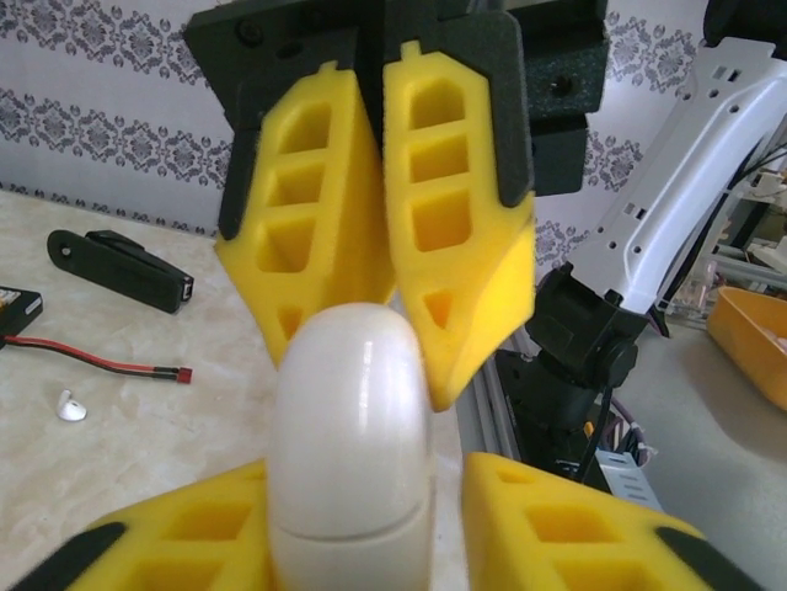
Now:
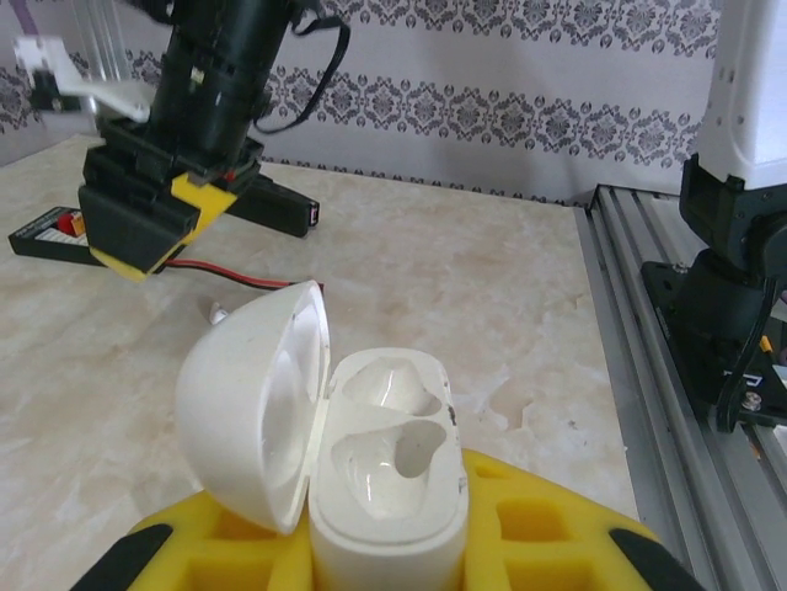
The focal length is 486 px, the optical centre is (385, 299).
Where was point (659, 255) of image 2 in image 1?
[511, 344]
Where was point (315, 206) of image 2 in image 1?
[189, 281]
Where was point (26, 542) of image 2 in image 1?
out of view
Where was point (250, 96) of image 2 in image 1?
moved
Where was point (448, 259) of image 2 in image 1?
hidden
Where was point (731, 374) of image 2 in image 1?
[561, 464]
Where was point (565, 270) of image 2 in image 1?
hidden
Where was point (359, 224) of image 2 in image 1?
[234, 301]
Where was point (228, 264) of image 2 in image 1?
[84, 342]
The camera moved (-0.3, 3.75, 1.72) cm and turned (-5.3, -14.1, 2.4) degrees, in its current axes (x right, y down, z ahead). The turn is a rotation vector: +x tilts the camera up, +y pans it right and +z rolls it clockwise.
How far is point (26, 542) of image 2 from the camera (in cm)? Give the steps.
Match in image 1: out of view, so can't triangulate
Depth: about 23.9 cm
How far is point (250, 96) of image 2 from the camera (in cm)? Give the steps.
Match in image 1: it moved, so can't triangulate
Depth: about 28.0 cm
